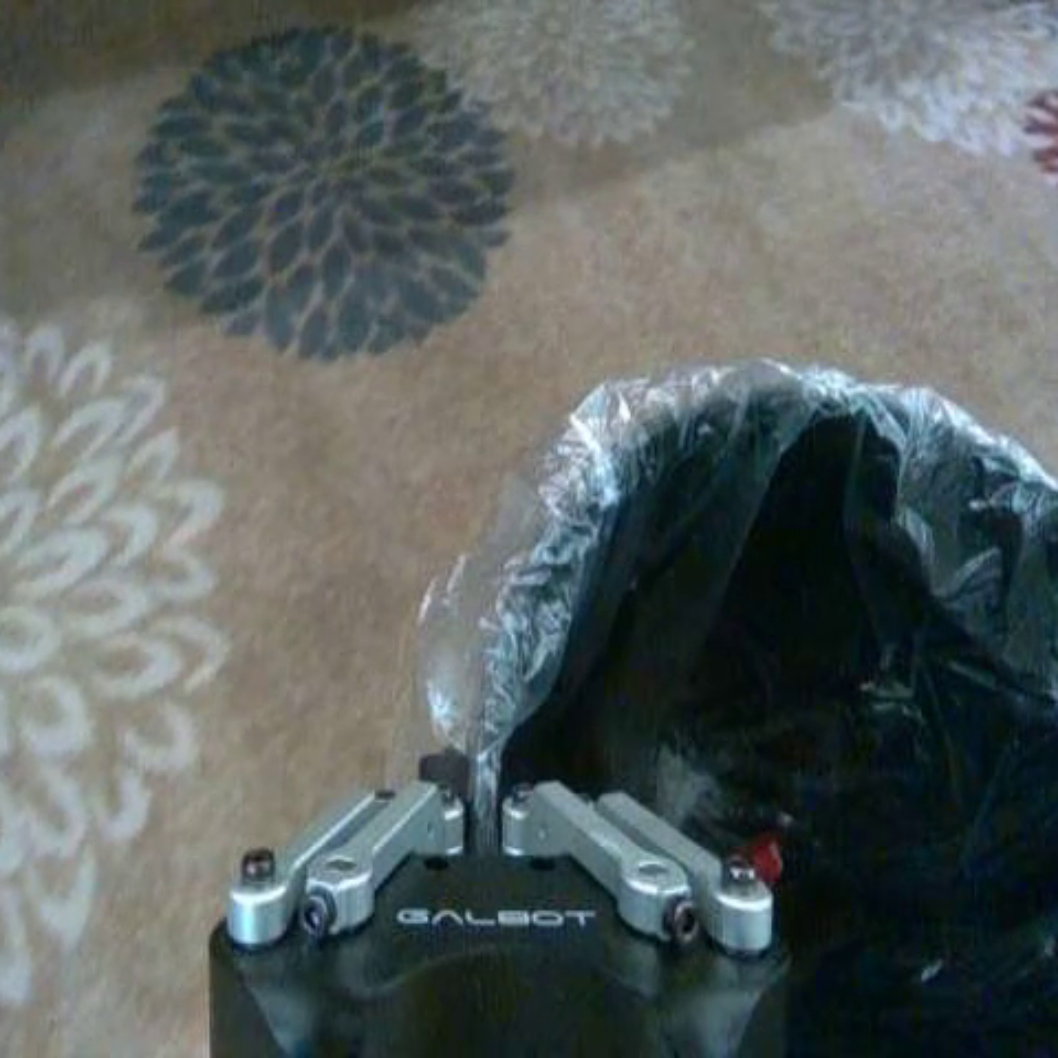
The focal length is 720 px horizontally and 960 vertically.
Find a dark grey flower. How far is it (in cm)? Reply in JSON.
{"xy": [322, 186], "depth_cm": 69.5}
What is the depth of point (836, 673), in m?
0.248
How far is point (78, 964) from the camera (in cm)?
42.2
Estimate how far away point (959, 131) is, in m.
0.830
